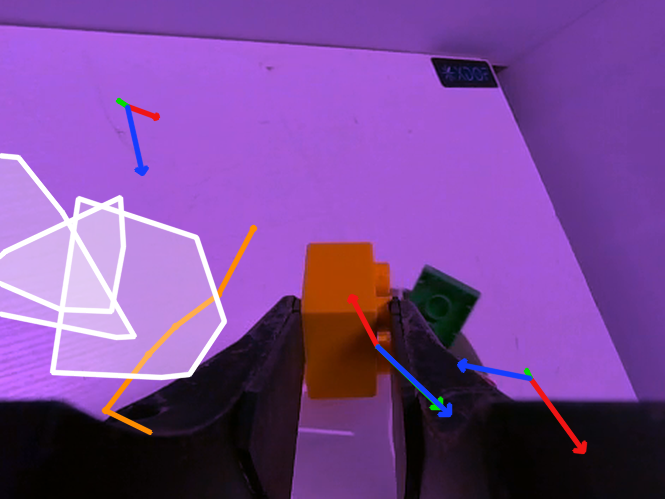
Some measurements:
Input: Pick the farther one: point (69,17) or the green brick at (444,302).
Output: point (69,17)
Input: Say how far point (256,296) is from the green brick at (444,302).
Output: approximately 123 mm
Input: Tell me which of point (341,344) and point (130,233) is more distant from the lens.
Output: point (130,233)
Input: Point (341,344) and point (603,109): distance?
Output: approximately 576 mm
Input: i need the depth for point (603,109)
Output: approximately 600 mm
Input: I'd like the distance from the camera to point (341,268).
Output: approximately 151 mm
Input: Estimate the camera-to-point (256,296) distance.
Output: approximately 344 mm
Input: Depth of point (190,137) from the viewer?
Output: approximately 353 mm
